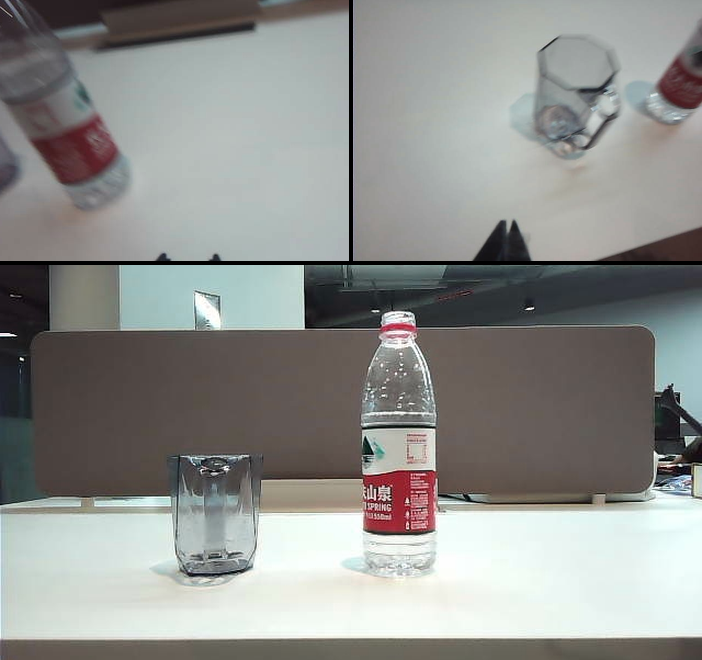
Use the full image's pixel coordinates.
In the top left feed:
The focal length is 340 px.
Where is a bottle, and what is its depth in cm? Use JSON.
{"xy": [56, 117], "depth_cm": 28.1}
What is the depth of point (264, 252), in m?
0.255
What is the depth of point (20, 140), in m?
0.499
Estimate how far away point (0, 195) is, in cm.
39.6
